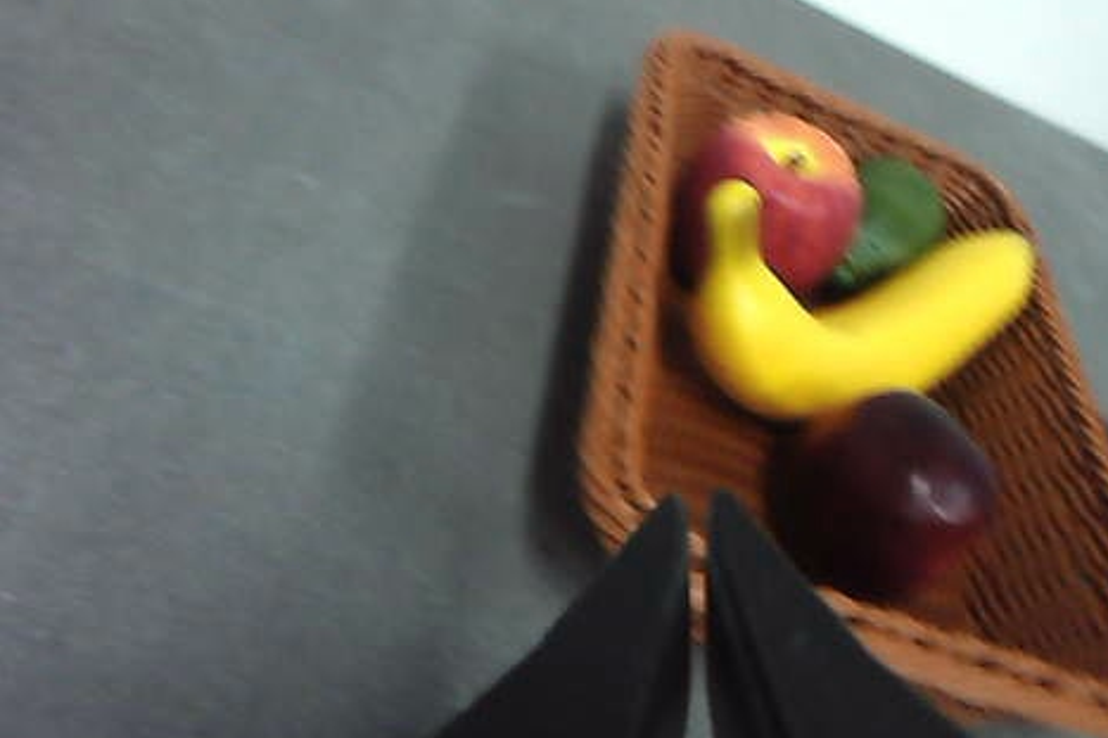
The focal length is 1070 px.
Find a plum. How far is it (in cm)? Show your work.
Location: (883, 490)
Opposite edges: (809, 425), (952, 568)
Size in the image = √((952 - 809)² + (568 - 425)²) = 202 px
True size ≈ 6.0 cm
Distance = focal length × true size / size in the image = 1070 × 6.0 / 202 = 31.8 cm
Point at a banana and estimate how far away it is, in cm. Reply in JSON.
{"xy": [852, 338], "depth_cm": 37.7}
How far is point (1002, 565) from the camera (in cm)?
37.5
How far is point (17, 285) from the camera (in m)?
0.296
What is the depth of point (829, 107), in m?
0.483
